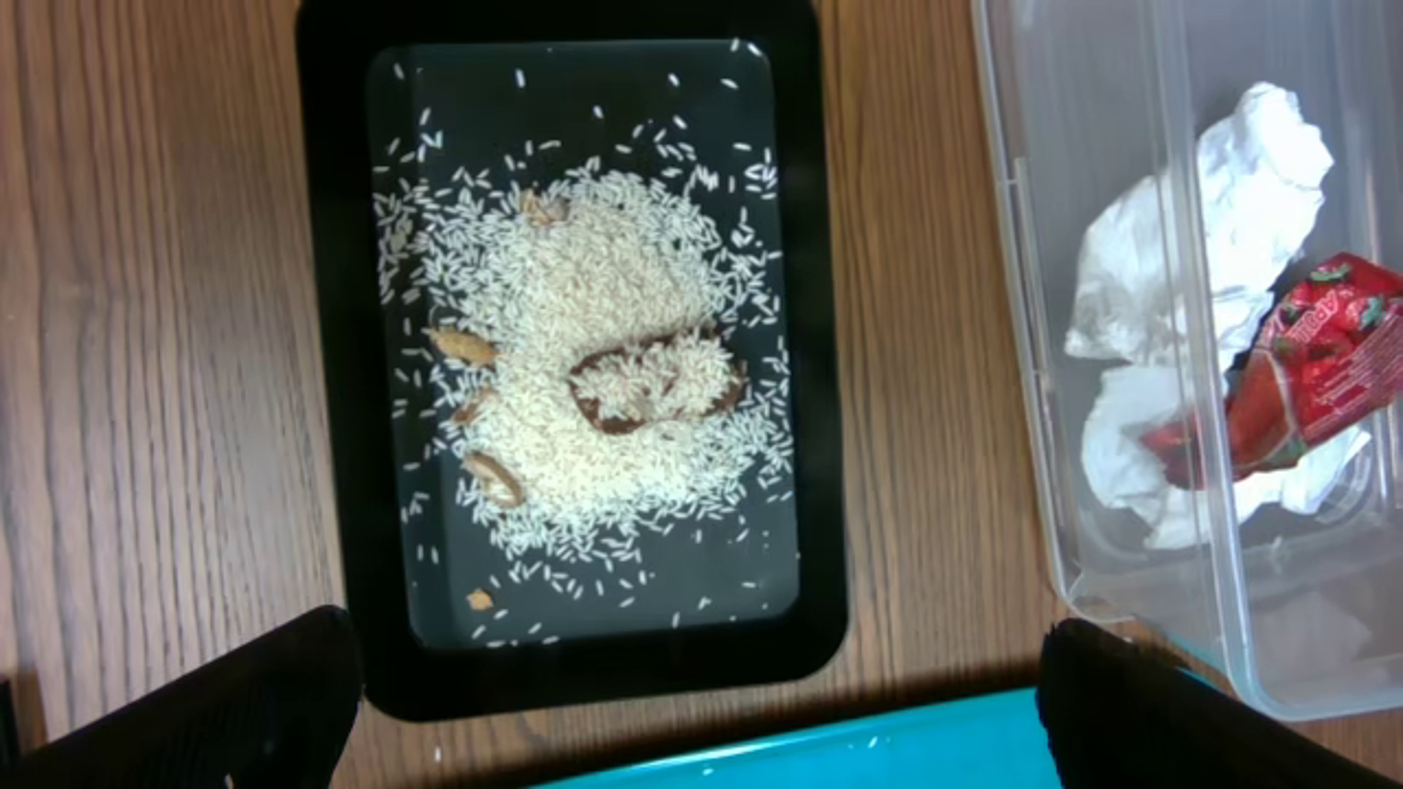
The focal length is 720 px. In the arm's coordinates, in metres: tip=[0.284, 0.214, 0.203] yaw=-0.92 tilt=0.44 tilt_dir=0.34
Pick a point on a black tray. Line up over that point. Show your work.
Black tray: at (761, 638)
Where the gripper would land: (631, 460)
Error right in the image ≈ 0.057 m
Error up in the image ≈ -0.080 m
Image right, in the arm's axes = (cos(yaw), sin(yaw)) = (cos(-0.92), sin(-0.92)) = (0.606, -0.796)
Image up, in the arm's axes = (-sin(yaw), cos(yaw)) = (0.796, 0.606)
Move = error right · image right + error up · image up = 0.057 · (0.606, -0.796) + (-0.080) · (0.796, 0.606) = (-0.029, -0.094) m
Goal = tip + move = (0.284, 0.214) + (-0.029, -0.094) = (0.255, 0.120) m
Length of the move = √((-0.029)² + (-0.094)²) = 0.098 m
Lined up already (within 0.02 m)? 0.098 ≥ 0.02, so no
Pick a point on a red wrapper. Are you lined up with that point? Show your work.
Red wrapper: at (1322, 375)
Where the gripper would land: (631, 460)
Error right in the image ≈ 0.293 m
Error up in the image ≈ 0.038 m
Image right, in the arm's axes = (cos(yaw), sin(yaw)) = (cos(-0.92), sin(-0.92)) = (0.606, -0.796)
Image up, in the arm's axes = (-sin(yaw), cos(yaw)) = (0.796, 0.606)
Move = error right · image right + error up · image up = 0.293 · (0.606, -0.796) + 0.038 · (0.796, 0.606) = (0.208, -0.210) m
Goal = tip + move = (0.284, 0.214) + (0.208, -0.210) = (0.492, 0.004) m
Length of the move = √(0.208² + (-0.210)²) = 0.296 m
Lined up (within 0.02 m)? 0.296 ≥ 0.02, so no
